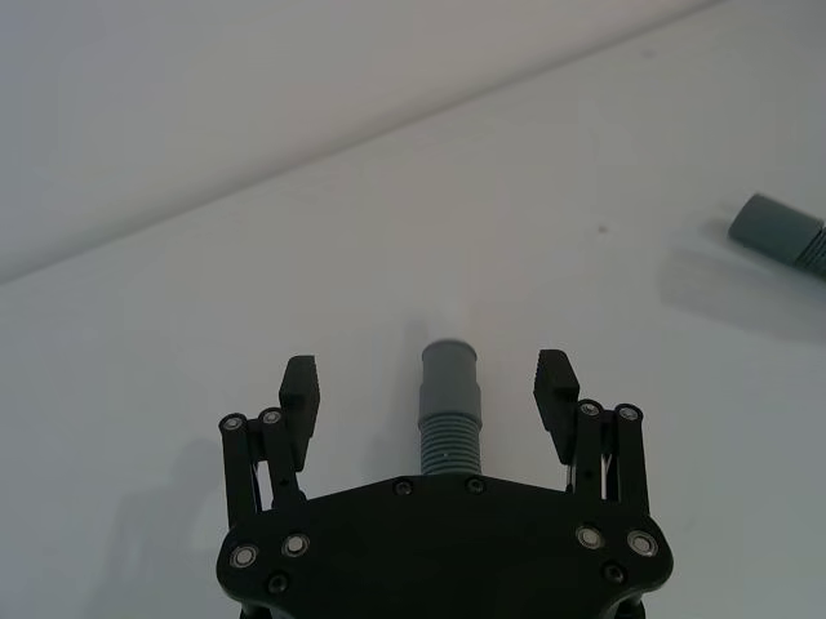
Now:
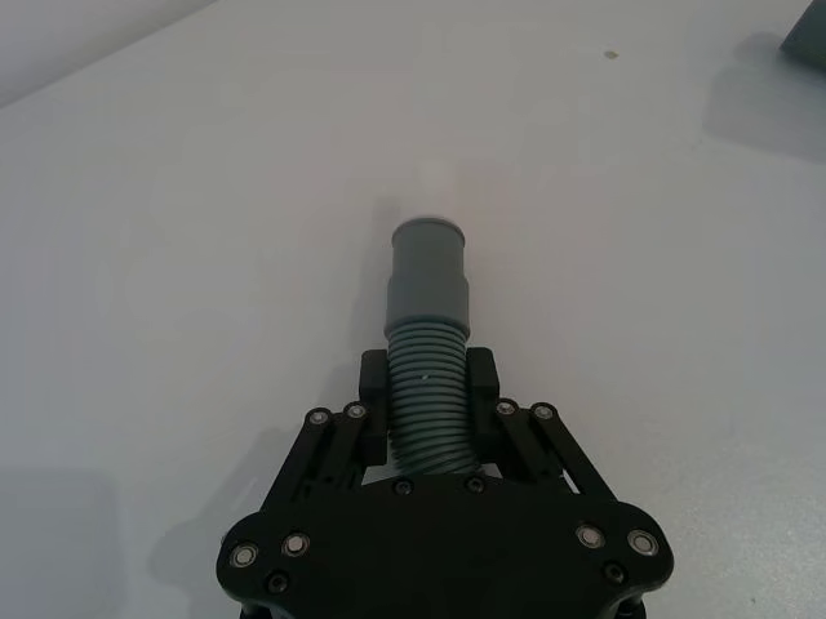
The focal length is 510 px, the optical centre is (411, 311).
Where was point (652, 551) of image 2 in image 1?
on the gripper
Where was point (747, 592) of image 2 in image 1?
out of view
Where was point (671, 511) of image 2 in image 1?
hidden
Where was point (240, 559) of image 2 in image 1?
on the gripper
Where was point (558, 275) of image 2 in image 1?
hidden
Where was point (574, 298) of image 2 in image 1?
hidden
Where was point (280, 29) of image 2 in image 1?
[345, 191]
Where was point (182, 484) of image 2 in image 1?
hidden
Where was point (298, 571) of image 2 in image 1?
on the gripper
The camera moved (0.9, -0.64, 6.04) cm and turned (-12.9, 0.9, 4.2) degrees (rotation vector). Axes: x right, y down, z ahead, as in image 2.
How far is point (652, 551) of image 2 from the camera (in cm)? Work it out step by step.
In image 1: it moves with the camera, so can't triangulate
Depth by eye ≈ 10.0 cm
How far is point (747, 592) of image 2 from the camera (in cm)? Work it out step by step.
In image 1: out of view, so can't triangulate
Depth by eye ≈ 14.2 cm
